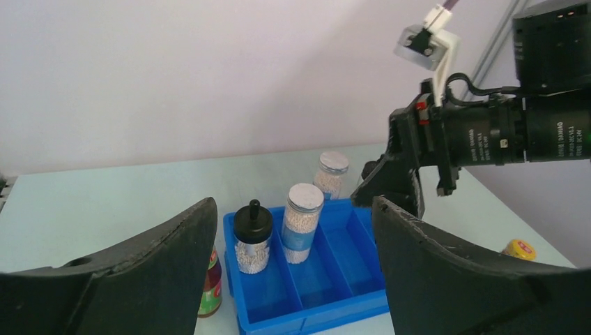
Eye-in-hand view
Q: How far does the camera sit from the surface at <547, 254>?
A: around 26.4 inches
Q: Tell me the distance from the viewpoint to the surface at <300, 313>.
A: around 15.7 inches
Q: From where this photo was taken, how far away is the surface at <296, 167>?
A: around 30.3 inches
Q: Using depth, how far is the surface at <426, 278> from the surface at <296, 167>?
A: around 26.9 inches
